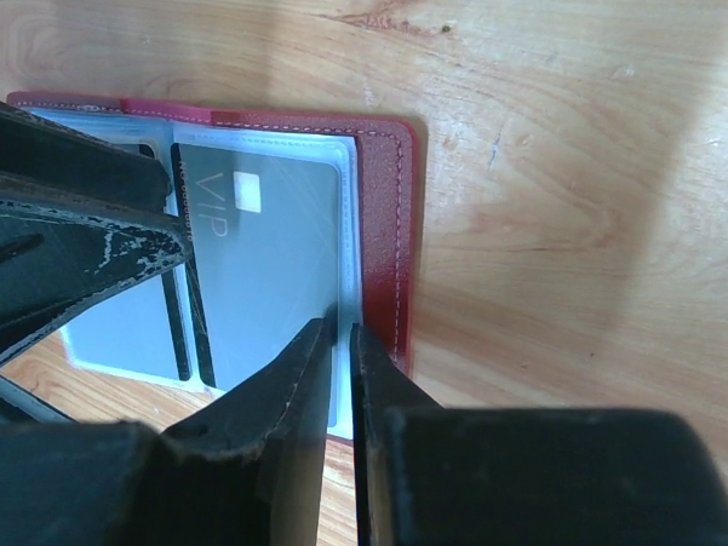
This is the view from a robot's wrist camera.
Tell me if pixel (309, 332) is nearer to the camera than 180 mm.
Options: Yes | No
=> Yes
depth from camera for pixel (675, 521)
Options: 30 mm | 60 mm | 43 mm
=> 30 mm
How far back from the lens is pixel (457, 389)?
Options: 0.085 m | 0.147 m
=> 0.147 m
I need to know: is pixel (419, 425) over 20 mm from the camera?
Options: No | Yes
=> Yes
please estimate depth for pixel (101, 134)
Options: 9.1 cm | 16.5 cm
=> 16.5 cm
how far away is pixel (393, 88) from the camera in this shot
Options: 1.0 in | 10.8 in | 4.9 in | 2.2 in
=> 4.9 in
